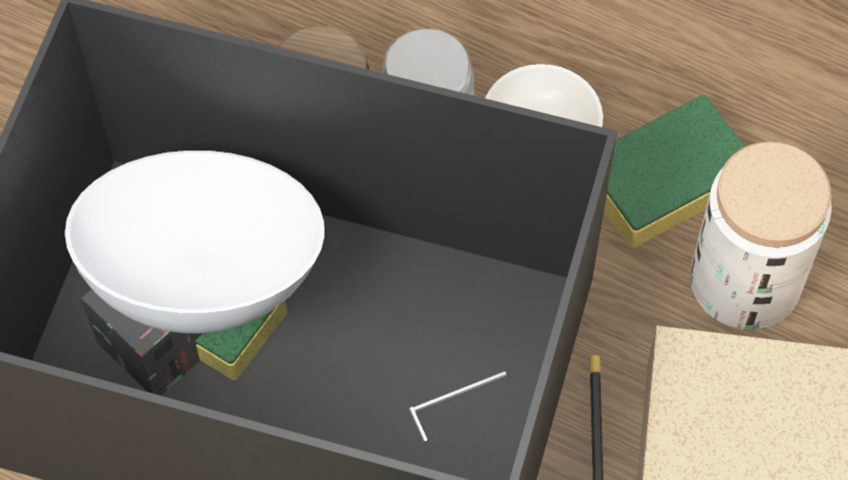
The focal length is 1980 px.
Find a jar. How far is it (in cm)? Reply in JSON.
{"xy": [760, 235], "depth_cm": 132.6}
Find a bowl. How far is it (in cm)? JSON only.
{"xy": [194, 239], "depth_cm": 139.2}
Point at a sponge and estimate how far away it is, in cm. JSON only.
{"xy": [667, 170], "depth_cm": 147.3}
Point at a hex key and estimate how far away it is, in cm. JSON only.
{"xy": [445, 397], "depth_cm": 142.2}
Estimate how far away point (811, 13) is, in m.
1.577
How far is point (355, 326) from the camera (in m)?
1.451
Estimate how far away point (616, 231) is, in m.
1.489
